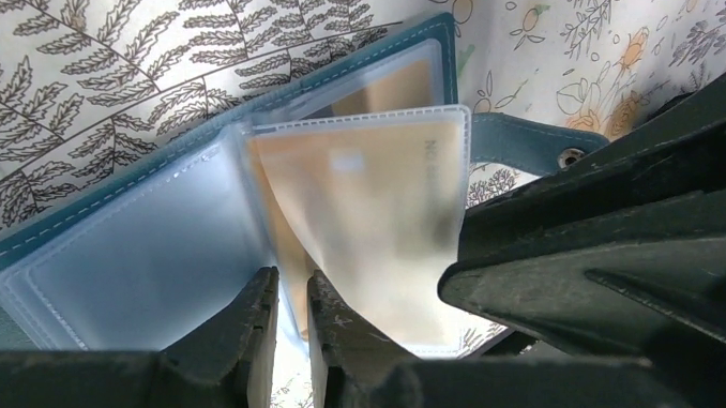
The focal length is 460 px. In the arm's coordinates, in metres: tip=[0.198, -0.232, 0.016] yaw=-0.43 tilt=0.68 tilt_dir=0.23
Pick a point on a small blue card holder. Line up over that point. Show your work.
Small blue card holder: at (109, 274)
Where the gripper would land: (289, 278)
Error right in the picture: about -0.053 m
Error up in the picture: about 0.019 m
Picture right, in the arm's axes = (cos(yaw), sin(yaw)) = (cos(-0.43), sin(-0.43)) = (0.909, -0.417)
Picture up, in the arm's axes = (-sin(yaw), cos(yaw)) = (0.417, 0.909)
Move = error right * picture right + error up * picture up = -0.053 * (0.909, -0.417) + 0.019 * (0.417, 0.909) = (-0.040, 0.039) m
Goal = tip + move = (0.198, -0.232) + (-0.040, 0.039) = (0.158, -0.193) m
Distance to move = sqrt((-0.040)^2 + 0.039^2) = 0.056 m
Lined up before moving (within 0.02 m)? 0.056 >= 0.02, so no
